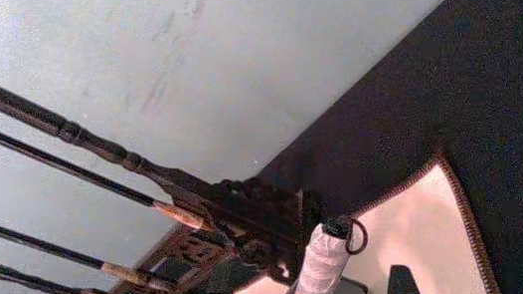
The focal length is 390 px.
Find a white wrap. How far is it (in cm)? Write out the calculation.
Pixel: (327, 256)
Opposite edges: (303, 260), (340, 275)
Size in the image = √((340 − 303)² + (275 − 260)²) = 40 px
True size ≈ 1.4 cm
Distance from the camera = focal length × true size / size in the image = 390 × 1.4 / 40 = 13.7 cm
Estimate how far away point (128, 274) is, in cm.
34.9
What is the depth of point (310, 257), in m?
0.137
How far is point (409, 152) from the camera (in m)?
0.289
